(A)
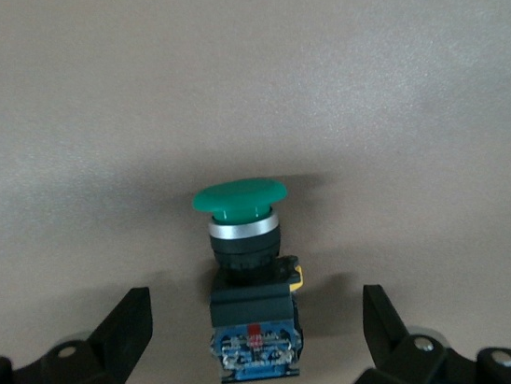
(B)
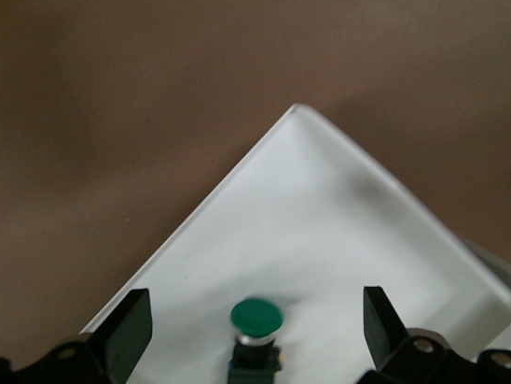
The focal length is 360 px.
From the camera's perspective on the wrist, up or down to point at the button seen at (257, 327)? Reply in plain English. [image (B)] Move down in the image.
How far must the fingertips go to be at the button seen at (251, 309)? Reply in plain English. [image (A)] The fingertips are 2.1 cm from the button seen at (251, 309).
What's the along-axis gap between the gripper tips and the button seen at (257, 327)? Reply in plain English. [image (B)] Looks like 12.2 cm.
